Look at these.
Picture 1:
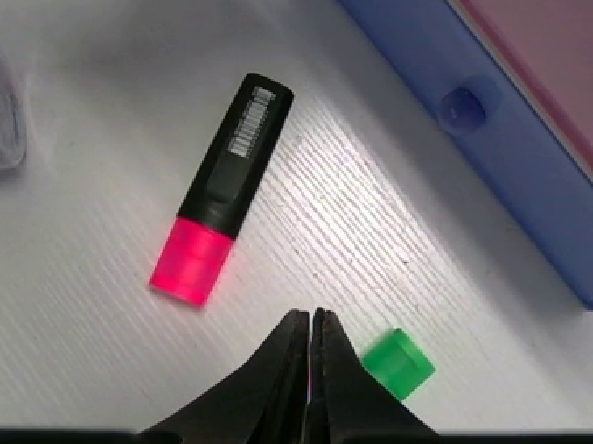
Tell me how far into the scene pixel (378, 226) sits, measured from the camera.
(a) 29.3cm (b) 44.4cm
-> a
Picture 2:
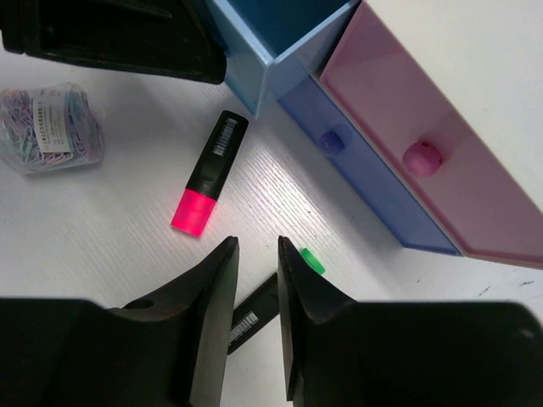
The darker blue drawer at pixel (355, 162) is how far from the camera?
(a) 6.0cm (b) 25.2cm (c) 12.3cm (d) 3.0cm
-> b
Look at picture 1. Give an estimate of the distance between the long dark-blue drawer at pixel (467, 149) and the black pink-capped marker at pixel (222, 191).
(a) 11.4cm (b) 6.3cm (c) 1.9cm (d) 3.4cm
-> a
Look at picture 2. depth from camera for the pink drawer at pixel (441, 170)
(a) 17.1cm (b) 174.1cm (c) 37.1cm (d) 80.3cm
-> a
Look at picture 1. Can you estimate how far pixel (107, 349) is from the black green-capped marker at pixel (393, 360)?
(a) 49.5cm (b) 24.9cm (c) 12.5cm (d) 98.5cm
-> c
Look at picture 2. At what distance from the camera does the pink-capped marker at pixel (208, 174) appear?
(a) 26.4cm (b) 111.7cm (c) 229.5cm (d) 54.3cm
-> a
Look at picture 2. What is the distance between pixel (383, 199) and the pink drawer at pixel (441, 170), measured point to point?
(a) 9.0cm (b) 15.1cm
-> a
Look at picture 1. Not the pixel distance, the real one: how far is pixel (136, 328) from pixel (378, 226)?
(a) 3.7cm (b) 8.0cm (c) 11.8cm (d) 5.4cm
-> c
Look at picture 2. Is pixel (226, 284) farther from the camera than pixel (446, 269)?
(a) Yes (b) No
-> b
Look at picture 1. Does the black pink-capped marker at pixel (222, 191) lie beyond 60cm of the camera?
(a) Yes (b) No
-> b
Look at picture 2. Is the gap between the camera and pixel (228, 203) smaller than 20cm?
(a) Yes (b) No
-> b
